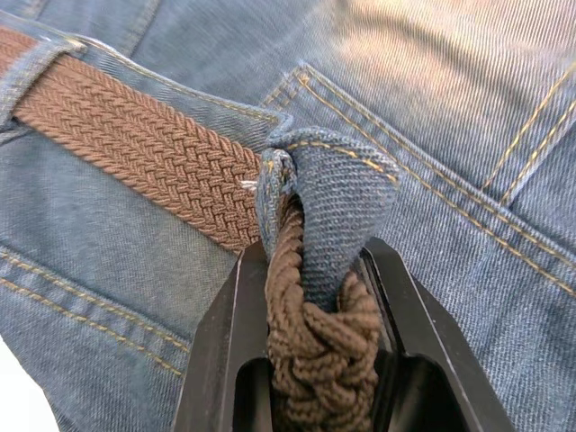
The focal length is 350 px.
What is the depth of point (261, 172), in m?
0.078
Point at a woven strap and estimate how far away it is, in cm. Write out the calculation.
Position in the image: (175, 161)
Endpoints: (128, 185), (175, 111)
Apparent span = √((175 − 128)² + (185 − 111)²) = 88 px
Actual span ≈ 2.7 cm
Distance from the camera = focal length × actual span / apparent span = 350 × 2.7 / 88 = 10.7 cm
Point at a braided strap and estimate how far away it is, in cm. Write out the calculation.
Position in the image: (320, 351)
Endpoints: (268, 319), (378, 314)
Apparent span = √((378 − 268)² + (319 − 314)²) = 110 px
Actual span ≈ 1.8 cm
Distance from the camera = focal length × actual span / apparent span = 350 × 1.8 / 110 = 5.7 cm
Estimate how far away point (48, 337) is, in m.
0.097
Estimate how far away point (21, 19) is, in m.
0.160
